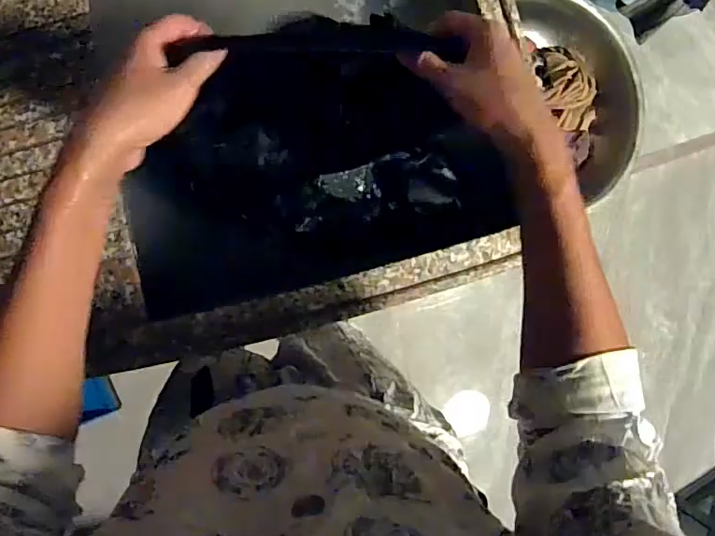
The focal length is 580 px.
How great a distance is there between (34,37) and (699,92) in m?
1.394

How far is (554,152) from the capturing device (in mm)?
382

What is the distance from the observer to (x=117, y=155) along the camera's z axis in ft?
1.122

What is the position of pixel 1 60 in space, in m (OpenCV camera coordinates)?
(-0.444, -0.251, 0.587)

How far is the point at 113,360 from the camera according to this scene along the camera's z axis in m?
0.586

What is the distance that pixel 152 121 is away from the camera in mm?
354

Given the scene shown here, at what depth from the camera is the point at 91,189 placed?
33.2 centimetres

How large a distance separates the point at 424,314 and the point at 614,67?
78.3cm

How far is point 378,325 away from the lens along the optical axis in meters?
1.546

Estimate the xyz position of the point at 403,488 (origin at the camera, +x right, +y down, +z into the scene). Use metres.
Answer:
(0.032, 0.143, 0.354)

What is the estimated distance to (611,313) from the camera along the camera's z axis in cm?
40.0

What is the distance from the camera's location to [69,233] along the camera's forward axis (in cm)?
32.9

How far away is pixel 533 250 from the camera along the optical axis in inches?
16.48

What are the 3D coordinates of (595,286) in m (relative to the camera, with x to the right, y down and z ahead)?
(0.173, 0.018, 0.395)
